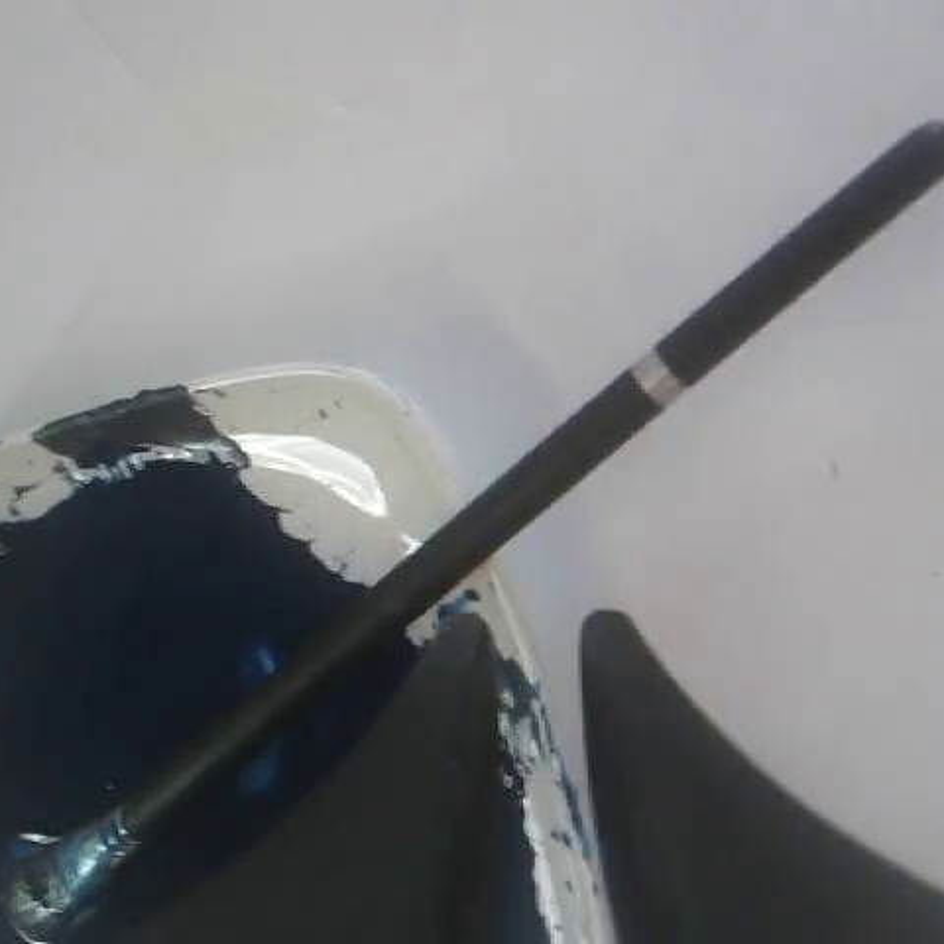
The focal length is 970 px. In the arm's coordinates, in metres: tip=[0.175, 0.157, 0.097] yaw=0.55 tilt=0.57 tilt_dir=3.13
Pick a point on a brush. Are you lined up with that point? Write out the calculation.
Brush: at (54, 884)
Where the gripper would land: (726, 571)
Gap right in the picture ≈ -0.159 m
Gap up in the picture ≈ -0.093 m
Picture right, in the arm's axes = (cos(yaw), sin(yaw)) = (cos(0.55), sin(0.55)) = (0.853, 0.523)
Picture up, in the arm's axes = (-sin(yaw), cos(yaw)) = (-0.523, 0.853)
Move = gap right * picture right + gap up * picture up = -0.159 * (0.853, 0.523) + (-0.093) * (-0.523, 0.853) = (-0.087, -0.162) m
New position = tip + move = (0.175, 0.157) + (-0.087, -0.162) = (0.088, -0.005) m
Length of the move = sqrt((-0.087)^2 + (-0.162)^2) = 0.184 m
Lined up (within 0.02 m)? 0.184 >= 0.02, so no
